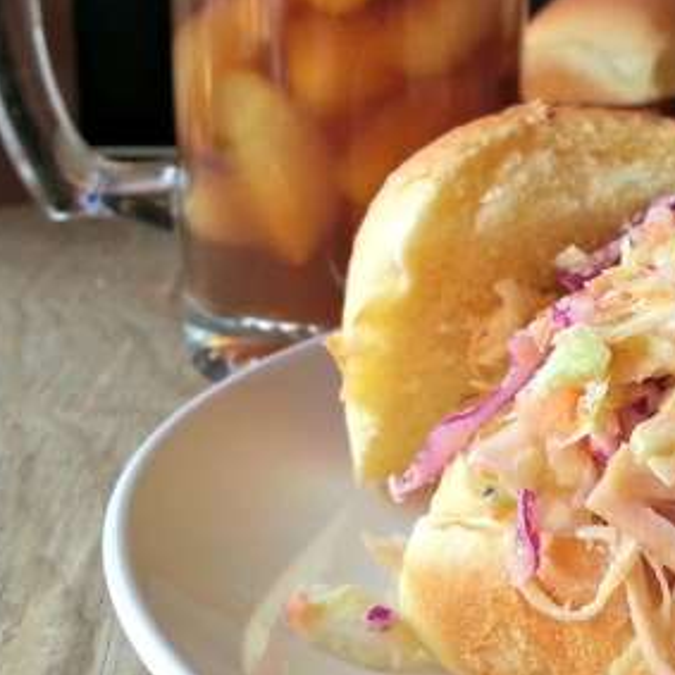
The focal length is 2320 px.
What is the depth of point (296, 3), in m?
0.31
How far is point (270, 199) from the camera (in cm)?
32.2
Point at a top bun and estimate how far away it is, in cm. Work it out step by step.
Position in the image: (487, 246)
Edge pixels: (344, 380), (649, 113)
Size in the image = sqrt((649 - 344)^2 + (380 - 113)^2) = 405 px
Real size ≈ 5.0 cm
Distance = focal length * real size / size in the image = 2320 * 5.0 / 405 = 28.6 cm
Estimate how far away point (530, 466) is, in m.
0.24
